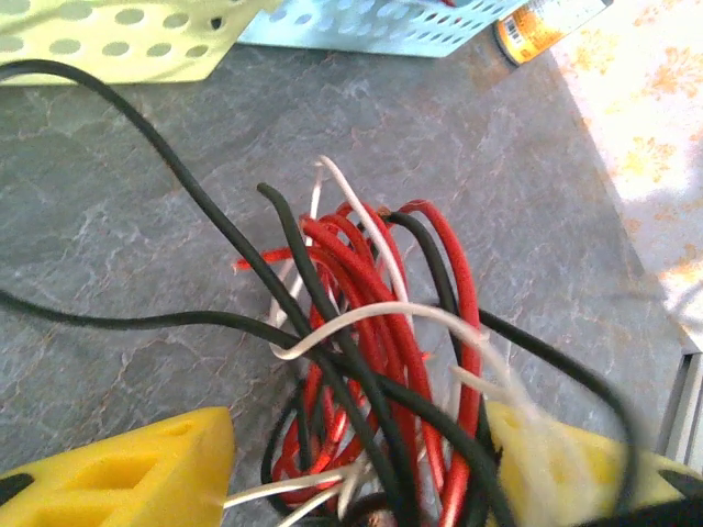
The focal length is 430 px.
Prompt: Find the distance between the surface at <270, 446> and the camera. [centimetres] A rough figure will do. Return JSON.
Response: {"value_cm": 15}

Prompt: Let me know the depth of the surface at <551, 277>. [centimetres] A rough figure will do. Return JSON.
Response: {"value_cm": 33}

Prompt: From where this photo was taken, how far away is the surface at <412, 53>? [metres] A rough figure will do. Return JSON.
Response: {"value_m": 0.29}

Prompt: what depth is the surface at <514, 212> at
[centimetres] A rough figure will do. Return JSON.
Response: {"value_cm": 33}

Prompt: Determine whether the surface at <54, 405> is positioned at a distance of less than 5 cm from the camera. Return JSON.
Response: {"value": false}

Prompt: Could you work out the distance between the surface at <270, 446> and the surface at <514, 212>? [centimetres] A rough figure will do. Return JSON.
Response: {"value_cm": 25}

